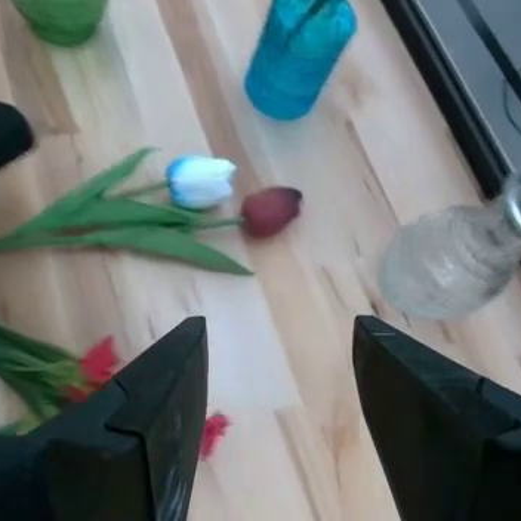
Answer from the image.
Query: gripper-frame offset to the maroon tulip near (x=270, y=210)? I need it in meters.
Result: In the gripper frame, the offset from the fingertips to the maroon tulip near (x=270, y=210) is 0.012 meters to the right, 0.031 meters down and 0.229 meters forward.
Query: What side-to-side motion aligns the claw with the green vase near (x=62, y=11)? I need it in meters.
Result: Lining my fingers up with the green vase near (x=62, y=11) takes a sideways move of 0.135 meters to the left.
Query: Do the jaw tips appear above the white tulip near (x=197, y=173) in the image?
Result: No.
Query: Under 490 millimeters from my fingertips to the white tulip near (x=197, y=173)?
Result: yes
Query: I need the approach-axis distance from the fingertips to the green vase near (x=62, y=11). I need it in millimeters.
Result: The forward distance from the fingertips along the tool axis to the green vase near (x=62, y=11) is 281 millimeters.
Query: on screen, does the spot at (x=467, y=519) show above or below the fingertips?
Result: The spot at (x=467, y=519) appears below the fingertips in the photo.
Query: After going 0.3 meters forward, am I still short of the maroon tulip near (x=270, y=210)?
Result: no
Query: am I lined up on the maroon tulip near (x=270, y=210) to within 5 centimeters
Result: yes
